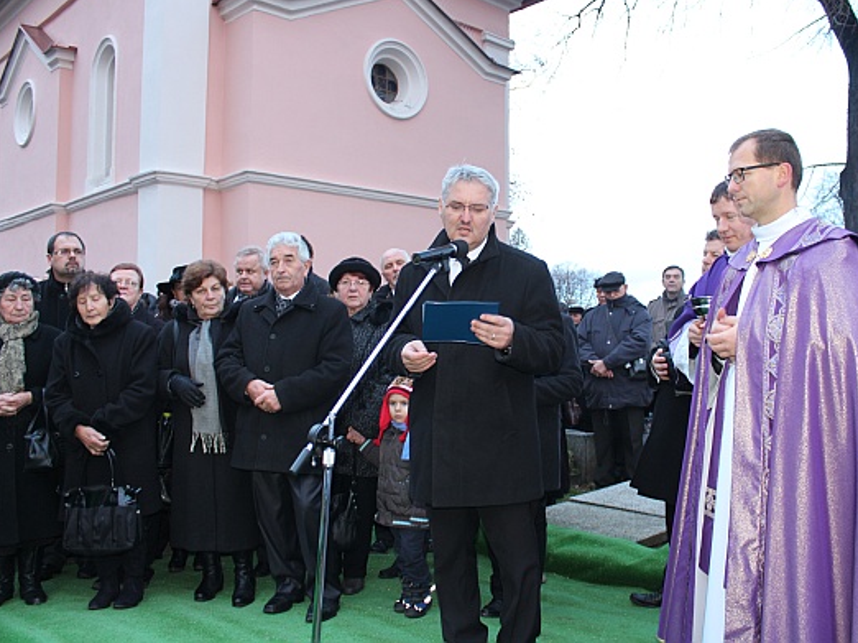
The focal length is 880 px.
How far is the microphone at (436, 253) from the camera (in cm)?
350.6
